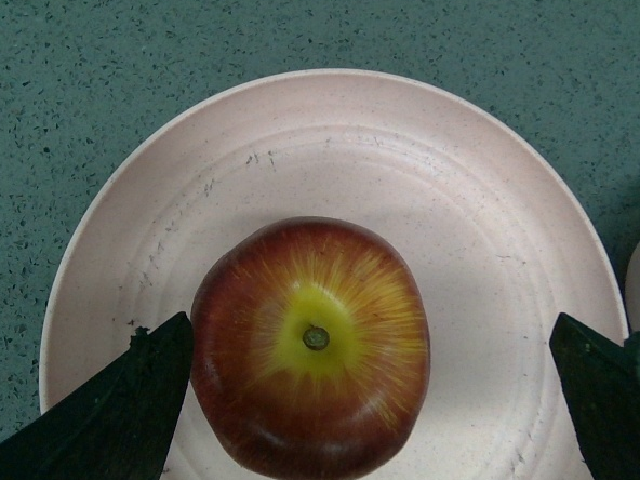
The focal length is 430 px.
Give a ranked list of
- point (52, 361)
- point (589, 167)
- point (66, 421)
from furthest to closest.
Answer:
point (589, 167), point (52, 361), point (66, 421)

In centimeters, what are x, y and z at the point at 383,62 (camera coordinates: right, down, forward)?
(3.3, -9.3, 22.7)

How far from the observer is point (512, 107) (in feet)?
0.755

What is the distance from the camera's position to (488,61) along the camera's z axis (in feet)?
0.774

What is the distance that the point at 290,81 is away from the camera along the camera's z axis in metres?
0.183

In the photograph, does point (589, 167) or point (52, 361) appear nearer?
point (52, 361)

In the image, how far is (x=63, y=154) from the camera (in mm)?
194

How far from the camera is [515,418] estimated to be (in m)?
0.181

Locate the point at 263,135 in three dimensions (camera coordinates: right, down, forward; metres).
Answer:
(-0.025, -0.045, 0.189)

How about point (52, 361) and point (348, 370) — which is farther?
point (52, 361)

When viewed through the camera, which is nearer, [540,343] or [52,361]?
[52,361]

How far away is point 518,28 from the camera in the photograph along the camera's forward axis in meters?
0.245

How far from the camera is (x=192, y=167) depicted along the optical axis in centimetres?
17.9

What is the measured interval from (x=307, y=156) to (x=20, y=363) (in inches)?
5.71

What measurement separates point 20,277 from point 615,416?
0.676 feet

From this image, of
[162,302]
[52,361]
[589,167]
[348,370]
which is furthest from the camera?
[589,167]

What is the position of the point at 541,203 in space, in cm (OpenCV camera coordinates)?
(9.9, -1.6, 19.0)

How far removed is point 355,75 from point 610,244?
0.509 feet

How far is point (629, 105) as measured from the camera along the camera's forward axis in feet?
0.789

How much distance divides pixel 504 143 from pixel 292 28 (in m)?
0.122

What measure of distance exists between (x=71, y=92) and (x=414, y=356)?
0.193 m

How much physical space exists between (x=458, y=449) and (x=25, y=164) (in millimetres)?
224

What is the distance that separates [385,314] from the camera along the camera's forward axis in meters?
0.114
